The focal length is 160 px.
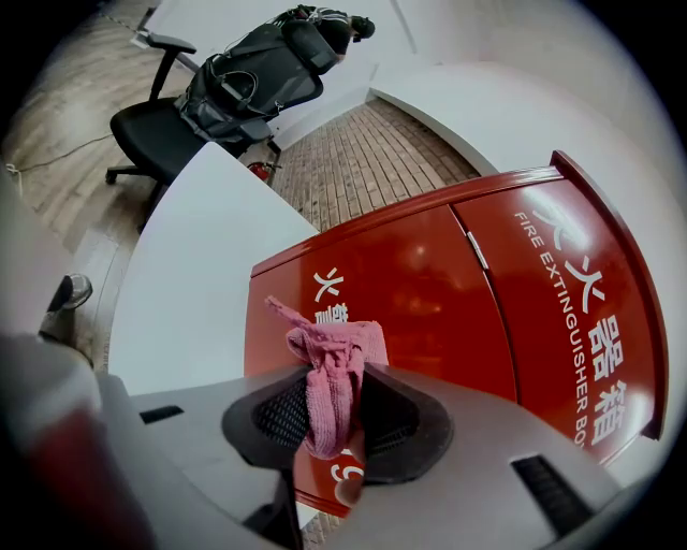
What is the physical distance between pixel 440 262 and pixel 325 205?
0.903 metres

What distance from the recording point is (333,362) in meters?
0.087

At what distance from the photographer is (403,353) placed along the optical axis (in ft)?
0.378

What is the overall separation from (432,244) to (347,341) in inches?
4.42

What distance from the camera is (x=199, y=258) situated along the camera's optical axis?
196 millimetres

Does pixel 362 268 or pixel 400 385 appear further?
pixel 362 268

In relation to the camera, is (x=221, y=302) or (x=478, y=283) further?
(x=221, y=302)

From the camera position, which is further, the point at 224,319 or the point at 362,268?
the point at 224,319

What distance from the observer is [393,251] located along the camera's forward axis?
14.9 centimetres

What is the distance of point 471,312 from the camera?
0.101 meters

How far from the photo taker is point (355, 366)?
0.290 feet

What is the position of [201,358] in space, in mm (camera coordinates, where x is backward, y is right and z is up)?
(-164, -182, -101)

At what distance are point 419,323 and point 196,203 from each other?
1.148ft

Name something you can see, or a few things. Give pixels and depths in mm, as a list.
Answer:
- pink knitted cloth (334,353): 91 mm

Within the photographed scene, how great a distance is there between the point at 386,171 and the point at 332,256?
86.0 cm

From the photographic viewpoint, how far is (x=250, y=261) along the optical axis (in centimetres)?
28.1

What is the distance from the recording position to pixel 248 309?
0.736 ft

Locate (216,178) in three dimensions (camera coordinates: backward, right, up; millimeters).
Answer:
(-239, -238, 201)
